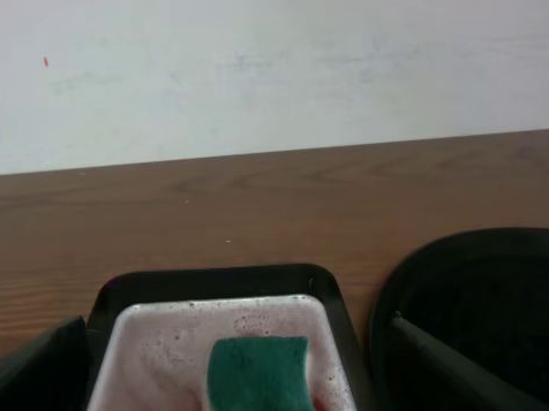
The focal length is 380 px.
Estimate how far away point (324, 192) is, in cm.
49.2
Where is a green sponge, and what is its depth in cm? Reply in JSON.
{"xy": [260, 367], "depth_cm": 23.7}
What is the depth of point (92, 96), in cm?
53.6
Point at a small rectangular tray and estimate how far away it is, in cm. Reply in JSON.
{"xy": [210, 284], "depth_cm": 31.7}
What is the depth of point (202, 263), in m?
0.382
